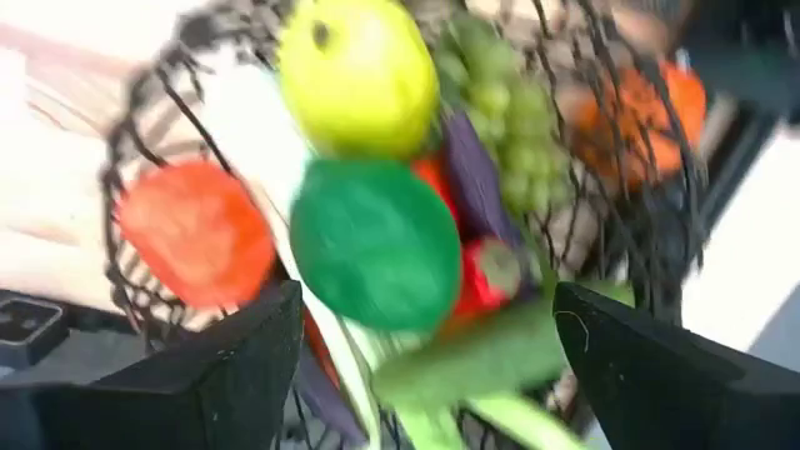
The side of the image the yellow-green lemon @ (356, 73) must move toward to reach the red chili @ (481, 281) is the right.
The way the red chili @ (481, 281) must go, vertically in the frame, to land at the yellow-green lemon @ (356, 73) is up.
